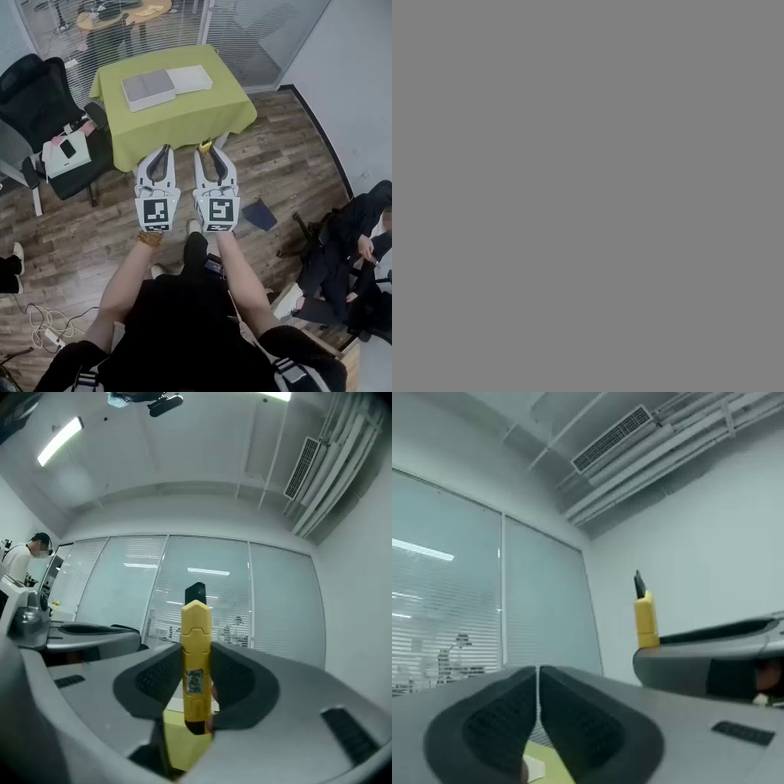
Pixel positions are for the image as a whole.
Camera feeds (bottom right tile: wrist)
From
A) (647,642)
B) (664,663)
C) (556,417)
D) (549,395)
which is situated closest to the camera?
(664,663)

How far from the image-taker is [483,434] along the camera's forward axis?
4.957 feet

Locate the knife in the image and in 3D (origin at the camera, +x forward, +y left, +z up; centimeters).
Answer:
[644, 619], at (14.2, -4.1, -2.2)

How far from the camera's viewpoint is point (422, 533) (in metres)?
0.82

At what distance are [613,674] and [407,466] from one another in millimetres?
2418

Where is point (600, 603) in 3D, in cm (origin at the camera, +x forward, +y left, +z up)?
(214.2, -14.1, -16.7)

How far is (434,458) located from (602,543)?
1.97 m

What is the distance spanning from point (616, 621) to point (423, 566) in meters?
1.74

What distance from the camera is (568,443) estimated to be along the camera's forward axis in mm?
1938

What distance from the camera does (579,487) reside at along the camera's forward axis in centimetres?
238.8

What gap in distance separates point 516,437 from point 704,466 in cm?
214.2

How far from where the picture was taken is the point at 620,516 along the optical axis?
93.36 inches

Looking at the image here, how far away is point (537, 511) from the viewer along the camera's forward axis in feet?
5.93

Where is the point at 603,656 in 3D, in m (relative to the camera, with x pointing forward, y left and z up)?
(1.941, -0.168, -0.679)

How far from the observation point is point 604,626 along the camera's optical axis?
205.2 cm

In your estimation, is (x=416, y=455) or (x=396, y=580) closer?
(x=396, y=580)

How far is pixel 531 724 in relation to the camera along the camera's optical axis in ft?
0.32

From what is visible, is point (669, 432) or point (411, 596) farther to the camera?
point (669, 432)
